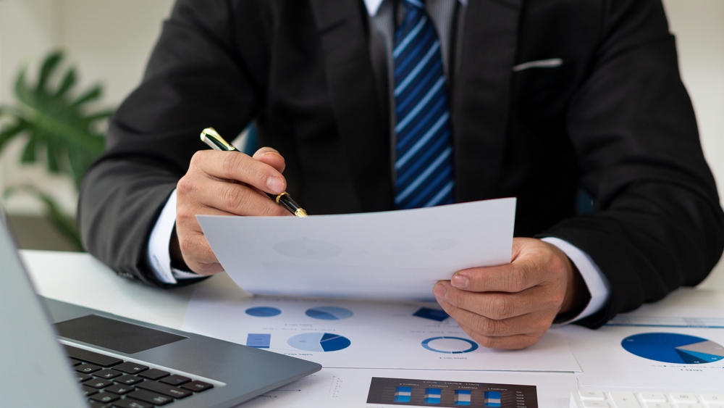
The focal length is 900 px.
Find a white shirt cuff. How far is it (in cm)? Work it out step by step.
Location: (163, 244)
Endpoints: (167, 282), (171, 192)
Span in the image = sqrt((171 - 167)**2 + (282 - 192)**2) = 90 px
Actual span ~ 7.3 cm
Depth = focal length * actual span / span in the image = 900 * 7.3 / 90 = 73.0 cm
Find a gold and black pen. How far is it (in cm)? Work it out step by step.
Location: (227, 147)
Endpoints: (203, 130), (305, 216)
Span in the image = sqrt((305 - 203)**2 + (216 - 130)**2) = 133 px
Actual span ~ 10.3 cm
Depth = focal length * actual span / span in the image = 900 * 10.3 / 133 = 69.7 cm
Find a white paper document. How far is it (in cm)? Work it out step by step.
Location: (363, 333)
Endpoints: (186, 313), (577, 365)
Span in the image = sqrt((577 - 186)**2 + (365 - 313)**2) = 394 px
Actual span ~ 29.1 cm
Depth = focal length * actual span / span in the image = 900 * 29.1 / 394 = 66.5 cm
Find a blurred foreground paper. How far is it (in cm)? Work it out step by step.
Location: (363, 248)
Endpoints: (217, 257), (510, 240)
Span in the image = sqrt((510 - 217)**2 + (257 - 240)**2) = 293 px
Actual span ~ 19.5 cm
Depth = focal length * actual span / span in the image = 900 * 19.5 / 293 = 59.9 cm
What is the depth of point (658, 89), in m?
0.888
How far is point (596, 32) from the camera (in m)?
0.924
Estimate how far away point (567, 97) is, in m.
0.953
